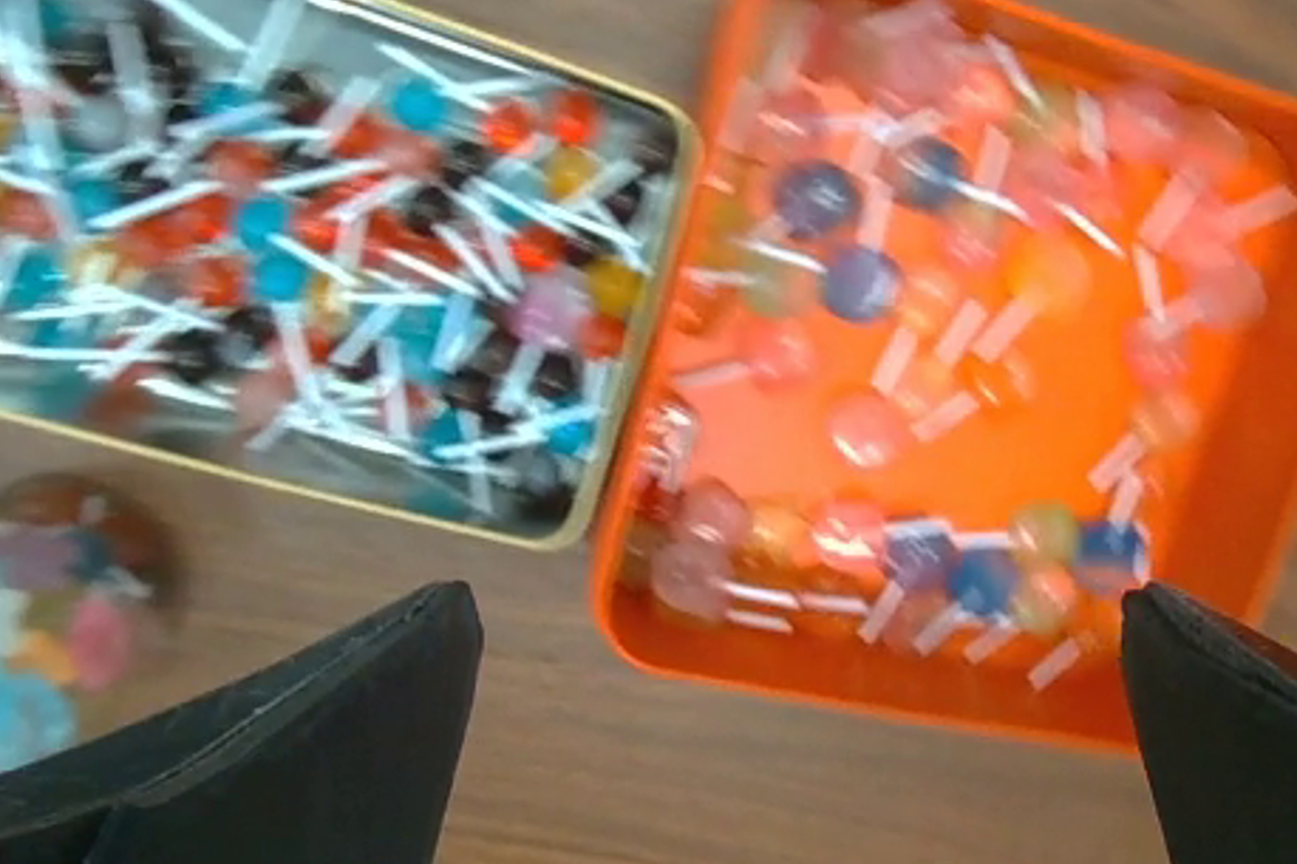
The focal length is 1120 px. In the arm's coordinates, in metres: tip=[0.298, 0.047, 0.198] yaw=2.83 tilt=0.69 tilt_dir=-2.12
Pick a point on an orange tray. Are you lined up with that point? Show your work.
Orange tray: at (1270, 383)
Spot straight below the gripper: (680, 405)
Offset right in the image ≈ 0.172 m
Offset up in the image ≈ 0.006 m
Image right, in the arm's axes = (cos(yaw), sin(yaw)) = (cos(2.83), sin(2.83)) = (-0.952, 0.307)
Image up, in the arm's axes = (-sin(yaw), cos(yaw)) = (-0.307, -0.952)
Move = offset right × image right + offset up × image up = 0.172 × (-0.952, 0.307) + 0.006 × (-0.307, -0.952) = (-0.166, 0.047) m
Target = tip + move = (0.298, 0.047) + (-0.166, 0.047) = (0.132, 0.094) m
Length of the move = √((-0.166)² + 0.047²) = 0.173 m
Lined up (within 0.02 m)? 0.173 ≥ 0.02, so no
